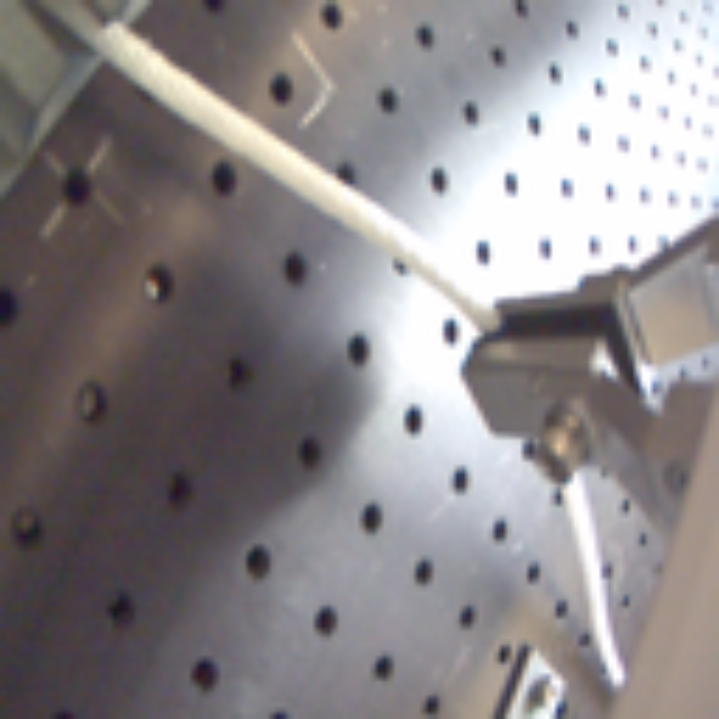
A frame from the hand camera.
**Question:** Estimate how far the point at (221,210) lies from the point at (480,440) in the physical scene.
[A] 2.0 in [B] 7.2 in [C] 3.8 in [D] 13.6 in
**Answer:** C

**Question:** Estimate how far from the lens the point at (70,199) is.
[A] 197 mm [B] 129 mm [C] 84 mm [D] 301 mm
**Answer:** B

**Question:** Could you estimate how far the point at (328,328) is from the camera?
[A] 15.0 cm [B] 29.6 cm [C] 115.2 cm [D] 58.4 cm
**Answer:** A

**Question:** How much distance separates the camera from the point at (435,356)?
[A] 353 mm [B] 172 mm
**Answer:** B

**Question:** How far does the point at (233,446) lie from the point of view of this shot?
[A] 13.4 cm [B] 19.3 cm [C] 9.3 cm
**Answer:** A

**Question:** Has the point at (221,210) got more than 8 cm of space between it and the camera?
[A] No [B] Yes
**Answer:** B

